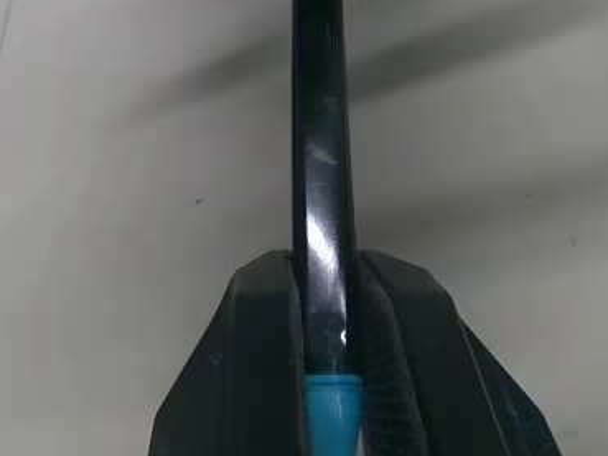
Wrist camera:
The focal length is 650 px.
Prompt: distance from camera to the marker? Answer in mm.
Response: About 104 mm from the camera.

